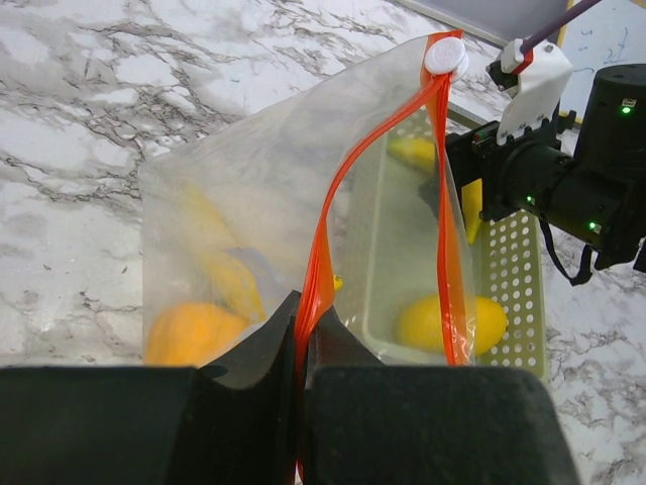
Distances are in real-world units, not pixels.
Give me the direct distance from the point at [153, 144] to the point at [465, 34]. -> 555 mm
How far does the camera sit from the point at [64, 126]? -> 348 mm
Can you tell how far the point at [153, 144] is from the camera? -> 377 mm
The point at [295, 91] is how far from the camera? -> 469 mm
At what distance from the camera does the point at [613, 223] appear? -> 275 mm
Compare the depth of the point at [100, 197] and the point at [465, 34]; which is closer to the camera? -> the point at [100, 197]
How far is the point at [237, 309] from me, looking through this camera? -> 332 mm
